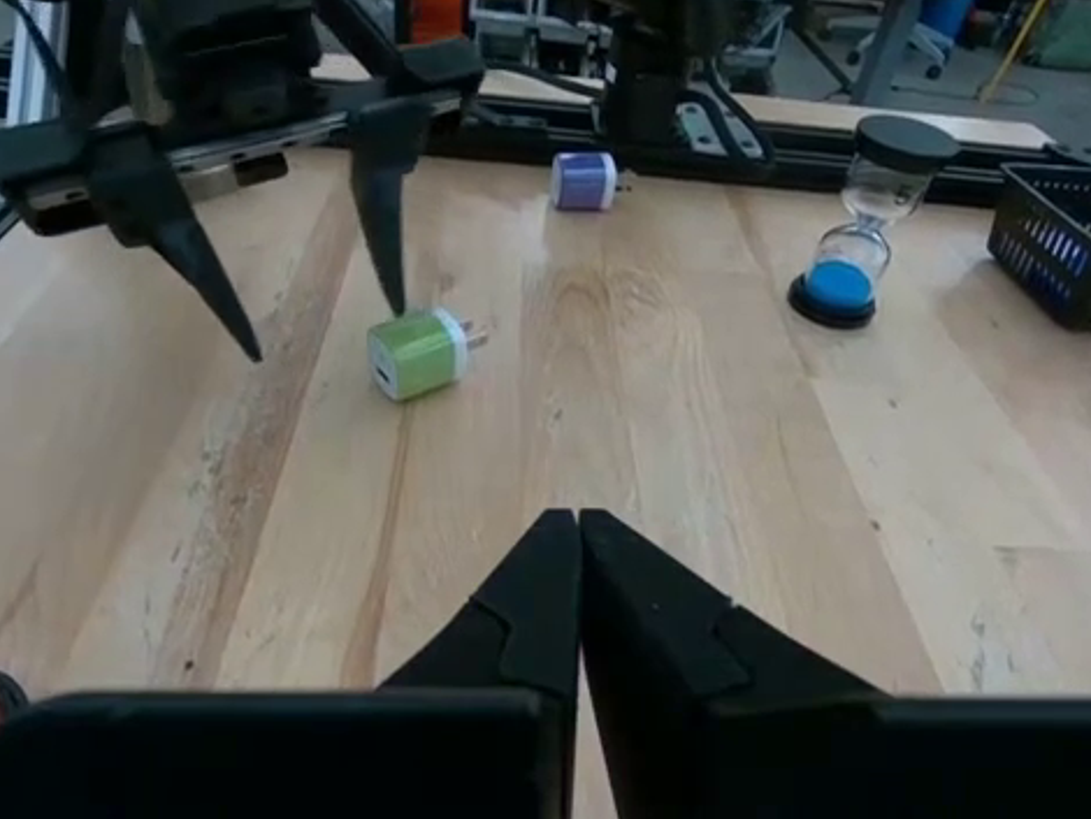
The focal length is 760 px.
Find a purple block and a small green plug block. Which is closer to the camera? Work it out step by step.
Purple block: pixel (583, 179), depth ≈ 45.7 cm
Small green plug block: pixel (416, 353), depth ≈ 31.8 cm
Comparison: 31.8 < 45.7
Answer: small green plug block
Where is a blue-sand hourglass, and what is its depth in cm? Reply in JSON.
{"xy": [846, 247], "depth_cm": 39.3}
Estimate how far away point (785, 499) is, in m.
0.30
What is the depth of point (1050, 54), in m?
3.65
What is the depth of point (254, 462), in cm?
29.5
